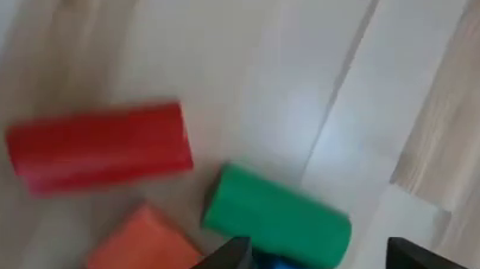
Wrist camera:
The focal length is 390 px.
<question>Would a coin placed midway between the red cylinder at pixel 88,149 and the green cylinder at pixel 297,230 be on the left of the green cylinder at pixel 297,230 in the photo?</question>
<answer>Yes</answer>
<question>Suppose the green cylinder at pixel 297,230 gets packed so it sits right over the red cylinder at pixel 88,149. In the photo, does the green cylinder at pixel 297,230 move right or left?</question>
<answer>Left</answer>
